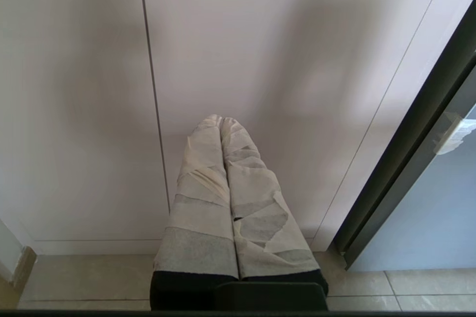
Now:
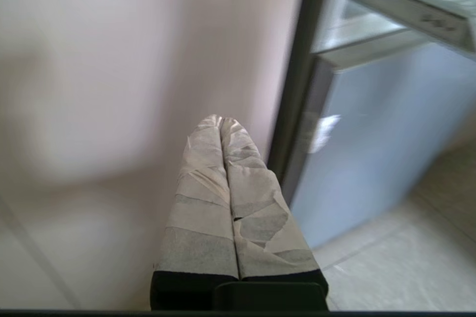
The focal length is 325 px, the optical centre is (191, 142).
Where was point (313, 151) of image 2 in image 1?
[440, 153]
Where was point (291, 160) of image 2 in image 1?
[411, 160]
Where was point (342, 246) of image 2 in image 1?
[438, 282]
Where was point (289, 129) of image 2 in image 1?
[422, 127]
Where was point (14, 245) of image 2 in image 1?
[159, 150]
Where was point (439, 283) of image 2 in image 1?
out of view
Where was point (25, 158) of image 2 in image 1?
[197, 79]
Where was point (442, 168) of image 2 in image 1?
out of view
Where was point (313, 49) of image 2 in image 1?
out of view
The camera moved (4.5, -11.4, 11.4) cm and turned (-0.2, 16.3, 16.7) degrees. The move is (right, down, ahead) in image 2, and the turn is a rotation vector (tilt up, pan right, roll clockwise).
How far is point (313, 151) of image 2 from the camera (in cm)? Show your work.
Same point in image 1: (440, 153)
Lens distortion: small
Without the rotation = (440, 153) rotated by (0.2, -16.3, -16.7) degrees = (312, 101)
Parallax in y = 101 - 151 = -50 px
Pixels from centre = 101 - 142 = -41 px
Depth = (focal length * move down - pixels from centre * move ahead) / parallax = (325 * (-11.4) - (-41) * 11.4) / (-50) = (-3705 - (-467.4)) / (-50) = -3237.6 / (-50) = 64.8 cm
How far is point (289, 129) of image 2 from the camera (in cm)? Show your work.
Same point in image 1: (422, 127)
Lens distortion: small
Without the rotation = (422, 127) rotated by (0.2, -16.3, -16.7) degrees = (293, 83)
Parallax in y = 83 - 129 = -46 px
Pixels from centre = 83 - 142 = -59 px
Depth = (focal length * move down - pixels from centre * move ahead) / parallax = (325 * (-11.4) - (-59) * 11.4) / (-46) = (-3705 - (-672.6)) / (-46) = -3032.4 / (-46) = 65.9 cm
